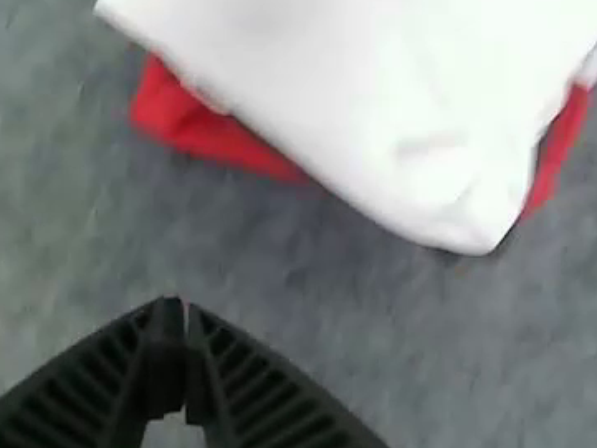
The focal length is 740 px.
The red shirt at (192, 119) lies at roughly 26.6 cm from the camera.
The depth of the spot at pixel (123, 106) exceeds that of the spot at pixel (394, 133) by 6.2 cm.
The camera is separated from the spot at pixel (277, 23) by 22.9 cm.
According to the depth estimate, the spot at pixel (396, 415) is 27.9 cm from the camera.
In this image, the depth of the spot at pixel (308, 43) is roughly 22.8 cm.
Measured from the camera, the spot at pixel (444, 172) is 22.3 cm away.
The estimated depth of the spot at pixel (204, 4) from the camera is 23.0 cm.
